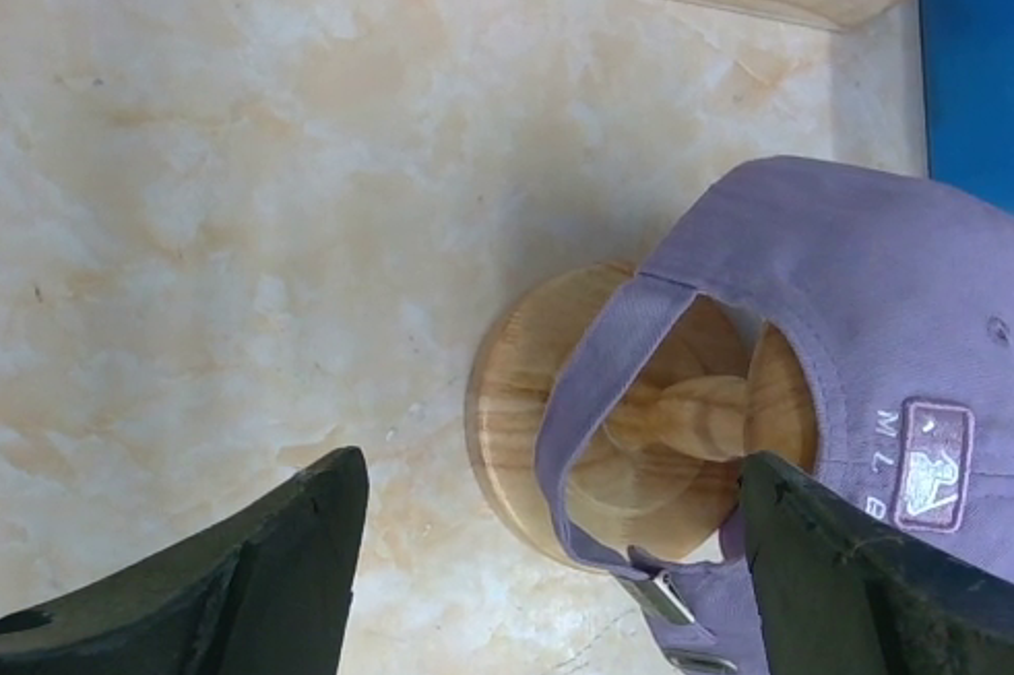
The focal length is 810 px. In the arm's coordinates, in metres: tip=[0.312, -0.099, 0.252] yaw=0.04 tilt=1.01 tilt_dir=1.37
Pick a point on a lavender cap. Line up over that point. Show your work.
Lavender cap: at (944, 337)
Where the gripper would land: (379, 458)
Gap right in the image ≈ 0.102 m
Gap up in the image ≈ 0.030 m
Image right, in the arm's axes = (cos(yaw), sin(yaw)) = (cos(0.04), sin(0.04)) = (0.999, 0.040)
Image up, in the arm's axes = (-sin(yaw), cos(yaw)) = (-0.040, 0.999)
Move = gap right × image right + gap up × image up = 0.102 × (0.999, 0.040) + 0.030 × (-0.040, 0.999) = (0.101, 0.034) m
New position = tip + move = (0.312, -0.099) + (0.101, 0.034) = (0.413, -0.065) m
Distance to move = √(0.101² + 0.034²) = 0.107 m
Lined up before the move (within 0.02 m)? 0.107 ≥ 0.02, so no
